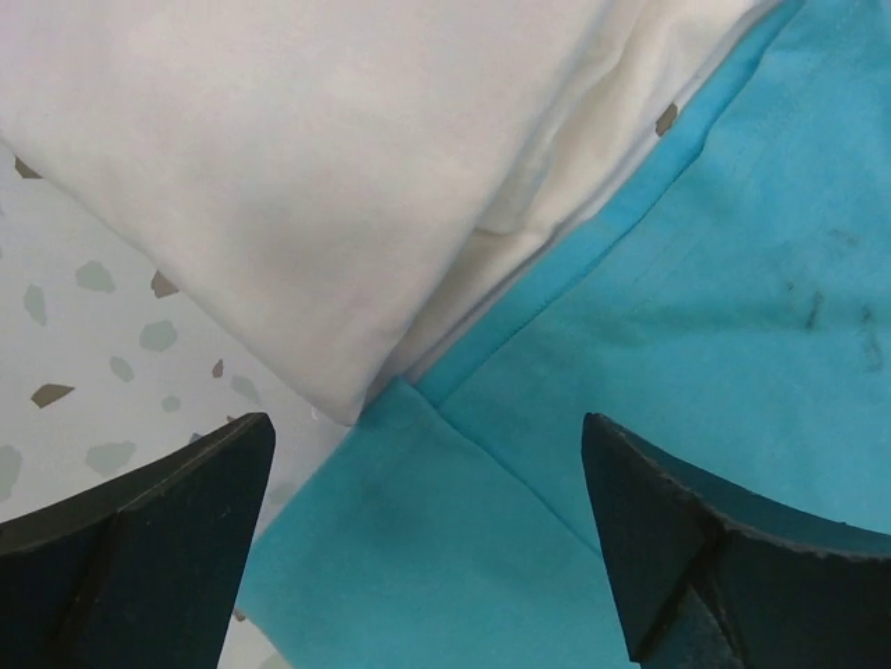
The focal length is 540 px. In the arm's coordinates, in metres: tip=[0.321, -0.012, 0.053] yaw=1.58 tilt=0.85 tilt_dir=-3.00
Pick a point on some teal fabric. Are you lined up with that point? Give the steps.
Teal fabric: pixel (713, 314)
Spot straight below the gripper: (446, 409)
Error right in the picture ≈ 0.087 m
Error up in the picture ≈ 0.032 m
Picture right, in the arm's axes = (cos(yaw), sin(yaw)) = (cos(1.58), sin(1.58)) = (-0.009, 1.000)
Picture up, in the arm's axes = (-sin(yaw), cos(yaw)) = (-1.000, -0.009)
Move = error right · picture right + error up · picture up = 0.087 · (-0.009, 1.000) + 0.032 · (-1.000, -0.009) = (-0.033, 0.087) m
New position = tip + move = (0.321, -0.012) + (-0.033, 0.087) = (0.288, 0.075) m
Length of the move = √((-0.033)² + 0.087²) = 0.093 m
Lined up (within 0.02 m)? 0.093 ≥ 0.02, so no
